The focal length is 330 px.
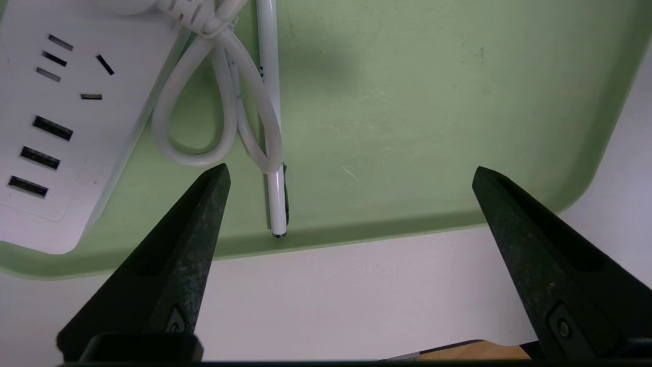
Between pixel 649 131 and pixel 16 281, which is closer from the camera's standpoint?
pixel 16 281

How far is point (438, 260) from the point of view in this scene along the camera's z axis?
9.99 inches

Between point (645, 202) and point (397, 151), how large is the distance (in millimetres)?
258

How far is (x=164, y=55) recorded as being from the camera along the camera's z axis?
0.408 ft

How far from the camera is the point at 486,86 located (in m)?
0.199

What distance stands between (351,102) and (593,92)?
175 mm

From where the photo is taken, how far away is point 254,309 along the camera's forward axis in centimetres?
22.9

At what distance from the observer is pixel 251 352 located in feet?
0.806

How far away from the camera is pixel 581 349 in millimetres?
73

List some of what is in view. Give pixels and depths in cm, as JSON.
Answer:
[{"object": "pen", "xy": [275, 194], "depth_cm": 18.6}, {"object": "strip", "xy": [56, 118], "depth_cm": 12.4}]

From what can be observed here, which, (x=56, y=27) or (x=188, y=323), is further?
(x=56, y=27)

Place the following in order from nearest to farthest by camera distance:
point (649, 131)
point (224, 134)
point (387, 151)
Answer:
point (224, 134)
point (387, 151)
point (649, 131)

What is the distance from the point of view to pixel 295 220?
20.4 centimetres

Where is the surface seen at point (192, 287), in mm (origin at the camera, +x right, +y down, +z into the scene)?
(-36, 27, 88)

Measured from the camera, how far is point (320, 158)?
19.1 centimetres

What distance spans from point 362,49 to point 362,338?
22.0 centimetres

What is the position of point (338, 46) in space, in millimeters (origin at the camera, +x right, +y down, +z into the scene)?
(7, -71, 168)

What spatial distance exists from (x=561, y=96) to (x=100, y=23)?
258 mm
